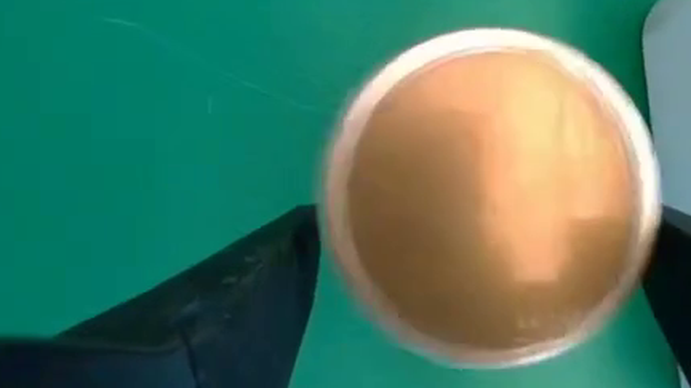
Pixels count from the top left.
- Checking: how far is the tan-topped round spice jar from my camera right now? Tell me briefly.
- Depth: 8.5 cm.
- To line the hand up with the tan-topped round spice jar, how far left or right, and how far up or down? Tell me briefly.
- That's 0.0 cm right and 1.9 cm up.
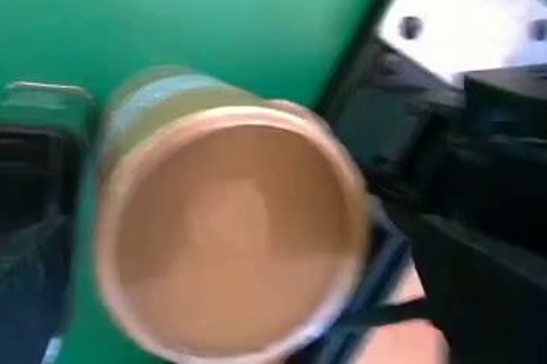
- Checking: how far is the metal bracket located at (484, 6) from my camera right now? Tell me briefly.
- Depth: 21.2 cm.
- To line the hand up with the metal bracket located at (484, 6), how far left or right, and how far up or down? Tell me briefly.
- That's 10.9 cm right and 4.0 cm up.
